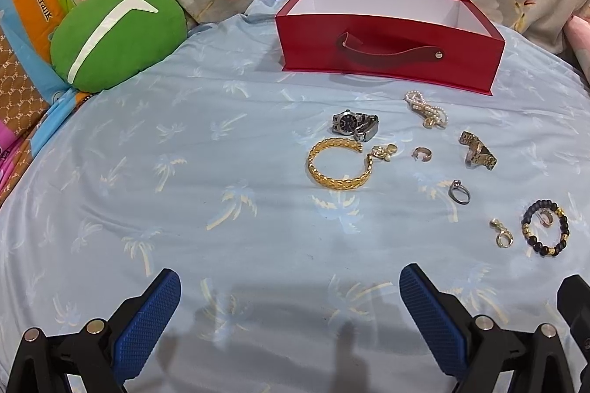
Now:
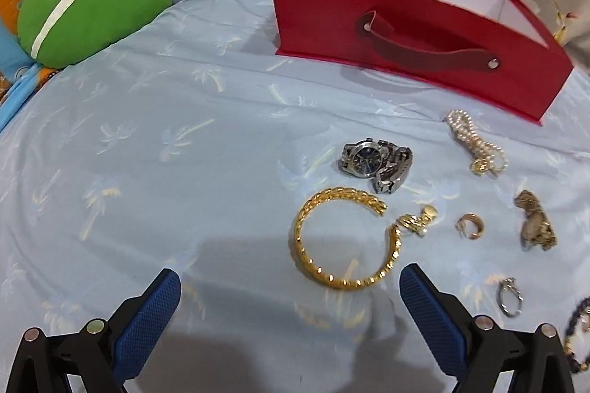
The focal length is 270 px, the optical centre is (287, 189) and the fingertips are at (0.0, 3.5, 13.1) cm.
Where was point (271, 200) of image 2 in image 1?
[291, 151]
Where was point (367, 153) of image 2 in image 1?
[347, 118]
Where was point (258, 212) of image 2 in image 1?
[284, 157]
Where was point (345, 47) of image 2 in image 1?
[330, 60]
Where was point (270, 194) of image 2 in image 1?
[290, 148]
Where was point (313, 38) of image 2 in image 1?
[308, 56]
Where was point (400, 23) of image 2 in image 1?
[366, 38]
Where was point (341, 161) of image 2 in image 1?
[332, 126]
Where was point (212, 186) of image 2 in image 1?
[252, 148]
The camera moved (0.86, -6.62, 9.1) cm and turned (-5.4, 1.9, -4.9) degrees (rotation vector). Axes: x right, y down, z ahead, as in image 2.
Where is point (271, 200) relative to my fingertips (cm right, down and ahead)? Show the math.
In image 1: (291, 151)
Lens distortion: small
Without the rotation = (291, 151) rotated by (5.4, -1.9, 4.9) degrees = (286, 125)
Parallax in y = 125 - 200 = -75 px
Pixels from centre = 125 - 189 = -64 px
Depth = (focal length × move down - pixels from centre × move ahead) / parallax = (270 × (-6.62) - (-64) × 9.1) / (-75) = (-1787.4 - (-582.4)) / (-75) = -1205 / (-75) = 16.1 cm
Right of the camera = (x - centre x) × depth / focal length = (271 - 287) × 16.1 / 270 = -1.0 cm
Down from the camera = (y - centre y) × depth / focal length = (200 - 189) × 16.1 / 270 = 0.7 cm
From the fingertips = (right, down, depth) - fingertips = (-1.0, 0.7, 16.1) - (0.0, 3.5, 13.1) = (-1.0, -2.8, 3.0) cm
Would the fingertips close on that exact spot? no
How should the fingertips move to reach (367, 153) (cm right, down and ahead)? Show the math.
In image 1: (347, 118)
Lens distortion: small
Without the rotation = (347, 118) rotated by (5.4, -1.9, 4.9) degrees = (346, 96)
Parallax in y = 96 - 153 = -57 px
Pixels from centre = 96 - 189 = -93 px
Depth = (focal length × move down - pixels from centre × move ahead) / parallax = (270 × (-6.62) - (-93) × 9.1) / (-57) = (-1787.4 - (-846.3)) / (-57) = -941.1 / (-57) = 16.5 cm
Right of the camera ≈ 5.1 cm
Down from the camera ≈ -2.3 cm
From the fingertips = (right, down, depth) - fingertips = (5.1, -2.3, 16.5) - (0.0, 3.5, 13.1) = (5.1, -5.8, 3.4) cm
Would the fingertips close on that exact spot? no
